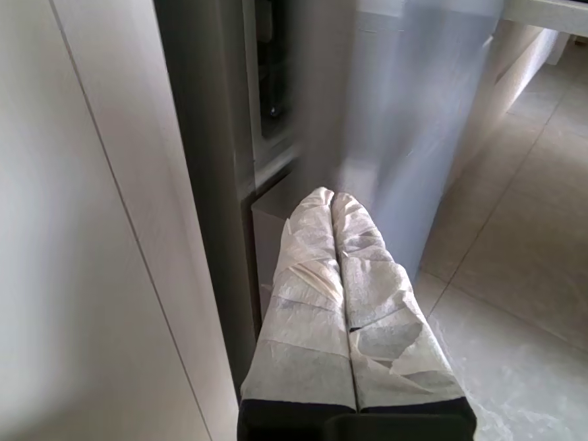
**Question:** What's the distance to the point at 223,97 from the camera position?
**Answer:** I'd say 32.6 cm.

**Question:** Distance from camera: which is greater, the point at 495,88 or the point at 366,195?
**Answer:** The point at 495,88 is farther.

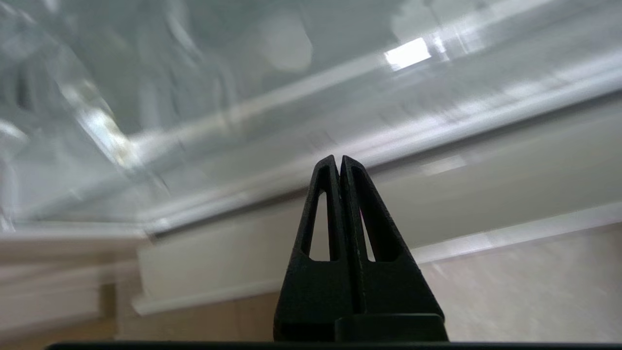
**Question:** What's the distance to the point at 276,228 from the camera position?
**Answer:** I'd say 25.3 cm.

